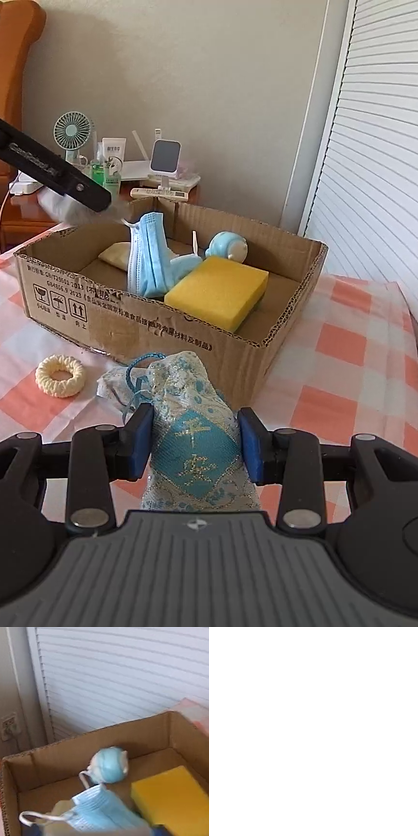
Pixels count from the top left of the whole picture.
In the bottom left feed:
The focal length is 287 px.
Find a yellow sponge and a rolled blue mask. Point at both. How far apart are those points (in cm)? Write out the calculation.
Yellow sponge: pixel (180, 804), depth: about 28.2 cm
Rolled blue mask: pixel (110, 765), depth: about 34.3 cm
Difference across the image: about 8.0 cm
Depth difference = 34.3 - 28.2 = 6.1 cm
Straight-line distance = sqrt(difference across the image^2 + depth difference^2) = sqrt(8.0^2 + 6.1^2) = 10.1 cm
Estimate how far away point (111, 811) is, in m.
0.238
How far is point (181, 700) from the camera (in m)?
0.568
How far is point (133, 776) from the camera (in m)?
0.376
